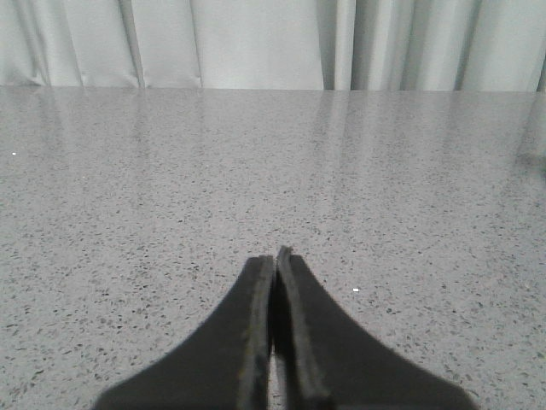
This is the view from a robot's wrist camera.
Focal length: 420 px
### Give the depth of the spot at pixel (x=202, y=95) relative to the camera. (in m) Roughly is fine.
around 0.62 m

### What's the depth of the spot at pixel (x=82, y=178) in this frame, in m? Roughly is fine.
around 0.36 m

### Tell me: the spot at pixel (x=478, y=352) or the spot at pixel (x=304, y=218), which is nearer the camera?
the spot at pixel (x=478, y=352)

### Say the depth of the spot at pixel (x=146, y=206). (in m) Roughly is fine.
around 0.31 m

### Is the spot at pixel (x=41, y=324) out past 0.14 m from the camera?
yes

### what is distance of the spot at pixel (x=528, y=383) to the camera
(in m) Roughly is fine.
around 0.18 m

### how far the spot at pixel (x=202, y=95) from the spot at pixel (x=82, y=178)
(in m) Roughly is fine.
around 0.30 m

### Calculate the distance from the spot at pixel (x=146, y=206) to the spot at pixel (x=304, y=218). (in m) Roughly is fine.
around 0.12 m

